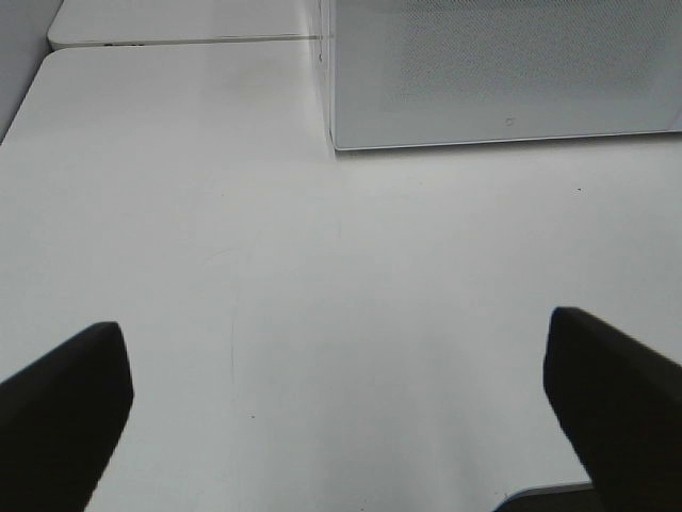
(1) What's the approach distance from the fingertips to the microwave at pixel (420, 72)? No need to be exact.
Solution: 39 cm
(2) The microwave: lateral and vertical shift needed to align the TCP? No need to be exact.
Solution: right: 8 cm and up: 4 cm
